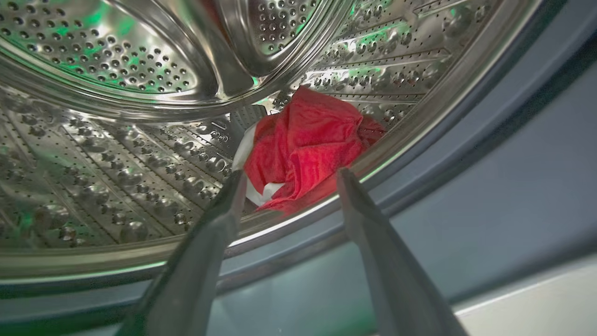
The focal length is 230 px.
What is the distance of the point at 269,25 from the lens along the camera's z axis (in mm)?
355
